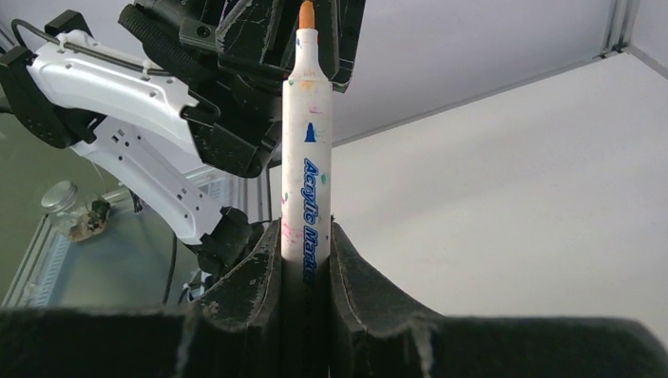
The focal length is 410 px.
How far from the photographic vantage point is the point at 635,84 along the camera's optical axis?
708 mm

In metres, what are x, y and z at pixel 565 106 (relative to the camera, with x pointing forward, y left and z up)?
(0.718, -0.396, 0.141)

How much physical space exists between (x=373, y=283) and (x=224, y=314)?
35 mm

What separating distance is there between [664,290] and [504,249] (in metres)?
0.174

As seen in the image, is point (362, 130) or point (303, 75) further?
point (362, 130)

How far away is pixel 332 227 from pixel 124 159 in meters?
0.411

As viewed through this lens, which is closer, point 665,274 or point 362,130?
point 665,274

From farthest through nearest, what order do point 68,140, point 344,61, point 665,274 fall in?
point 665,274
point 68,140
point 344,61

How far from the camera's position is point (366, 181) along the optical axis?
2.411 feet

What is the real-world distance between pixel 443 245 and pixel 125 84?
0.466m

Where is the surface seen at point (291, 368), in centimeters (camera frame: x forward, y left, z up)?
(10.2, 1.1, -4.4)

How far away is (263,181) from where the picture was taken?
809 millimetres

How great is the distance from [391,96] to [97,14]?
1.793ft

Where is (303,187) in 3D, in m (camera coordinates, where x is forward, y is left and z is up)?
(0.104, 0.008, 0.000)

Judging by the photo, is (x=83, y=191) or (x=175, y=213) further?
(x=83, y=191)

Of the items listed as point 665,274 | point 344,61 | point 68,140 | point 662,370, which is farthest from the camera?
point 665,274

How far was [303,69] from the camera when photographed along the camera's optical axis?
0.103m

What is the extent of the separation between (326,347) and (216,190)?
0.767m

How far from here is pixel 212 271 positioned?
574 millimetres

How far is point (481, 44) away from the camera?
2.560ft

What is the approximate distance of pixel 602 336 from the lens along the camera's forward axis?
3.5cm

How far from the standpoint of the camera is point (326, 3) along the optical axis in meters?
0.135

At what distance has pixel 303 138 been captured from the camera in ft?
0.339
